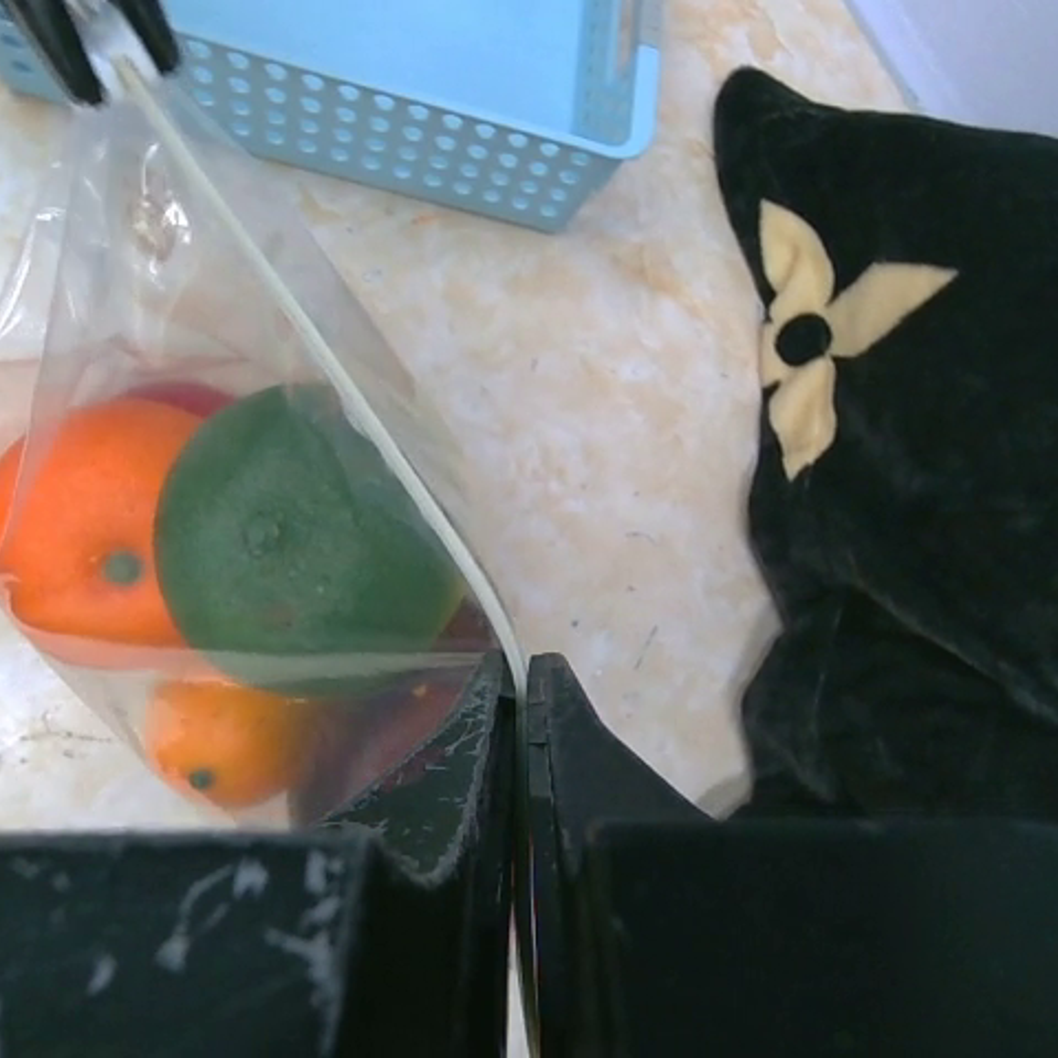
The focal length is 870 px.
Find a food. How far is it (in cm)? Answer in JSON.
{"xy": [294, 552], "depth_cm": 19.4}
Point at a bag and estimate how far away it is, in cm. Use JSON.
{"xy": [210, 501], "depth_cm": 19.7}
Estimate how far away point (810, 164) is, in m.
0.456
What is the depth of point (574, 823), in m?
0.073
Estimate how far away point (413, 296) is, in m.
0.427
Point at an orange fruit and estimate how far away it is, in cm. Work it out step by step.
Position in the image: (62, 552)
Edges: (72, 663), (90, 405)
Apparent size = sqrt((90 - 72)**2 + (663 - 405)**2) = 259 px
Actual size ~ 6.7 cm
Distance from the camera = focal length * actual size / apparent size = 870 * 6.7 / 259 = 22.5 cm
